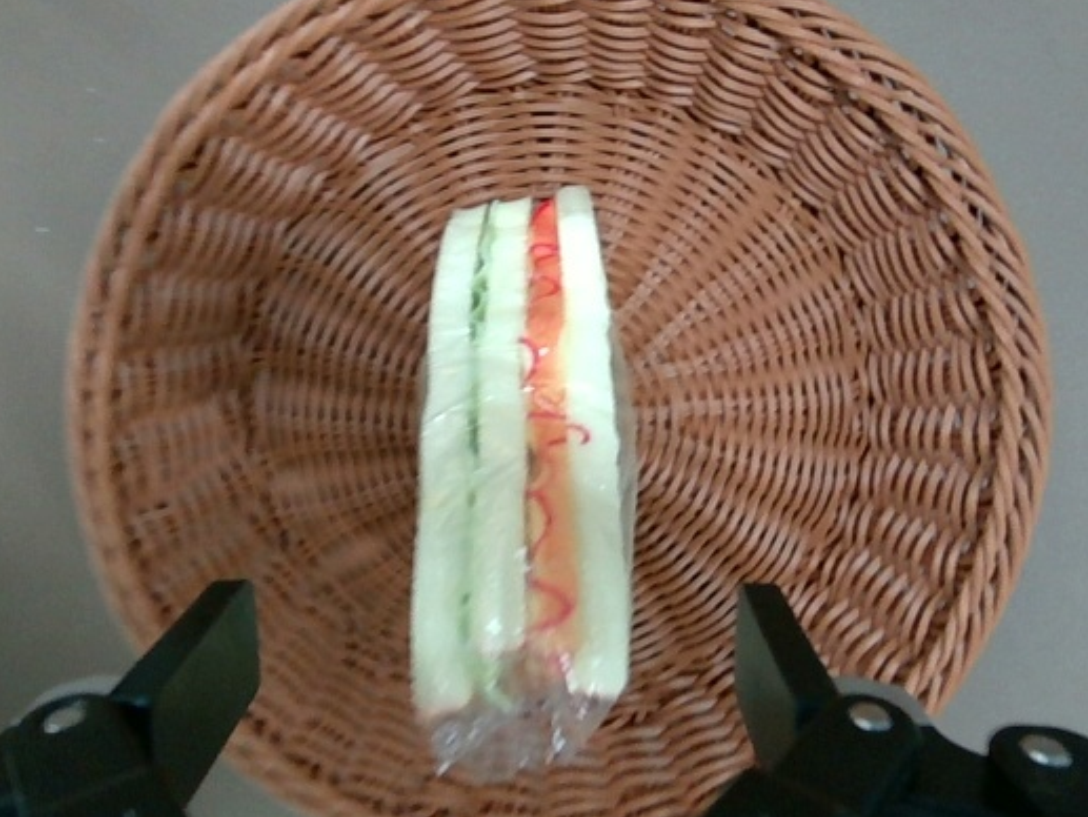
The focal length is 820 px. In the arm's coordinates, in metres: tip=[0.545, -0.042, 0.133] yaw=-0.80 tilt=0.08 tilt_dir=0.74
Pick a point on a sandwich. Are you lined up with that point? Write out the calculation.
Sandwich: at (520, 483)
Going straight down, the gripper lands at: (508, 563)
Error right in the picture: about 0.002 m
Error up in the picture: about 0.015 m
Picture right, in the arm's axes = (cos(yaw), sin(yaw)) = (cos(-0.80), sin(-0.80)) = (0.697, -0.717)
Picture up, in the arm's axes = (-sin(yaw), cos(yaw)) = (0.717, 0.697)
Move = error right * picture right + error up * picture up = 0.002 * (0.697, -0.717) + 0.015 * (0.717, 0.697) = (0.012, 0.009) m
New position = tip + move = (0.545, -0.042) + (0.012, 0.009) = (0.557, -0.033) m
Length of the move = sqrt(0.012^2 + 0.009^2) = 0.015 m
Lined up (within 0.02 m)? 0.015 < 0.02, so yes
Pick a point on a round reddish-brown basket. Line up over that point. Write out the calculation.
Round reddish-brown basket: at (832, 302)
Going straight down, the gripper lands at: (508, 563)
Error right in the picture: about 0.105 m
Error up in the picture: about 0.052 m
Picture right, in the arm's axes = (cos(yaw), sin(yaw)) = (cos(-0.80), sin(-0.80)) = (0.697, -0.717)
Picture up, in the arm's axes = (-sin(yaw), cos(yaw)) = (0.717, 0.697)
Move = error right * picture right + error up * picture up = 0.105 * (0.697, -0.717) + 0.052 * (0.717, 0.697) = (0.110, -0.039) m
New position = tip + move = (0.545, -0.042) + (0.110, -0.039) = (0.655, -0.081) m
Length of the move = sqrt(0.110^2 + (-0.039)^2) = 0.117 m
Lined up already (within 0.02 m)? 0.117 >= 0.02, so no
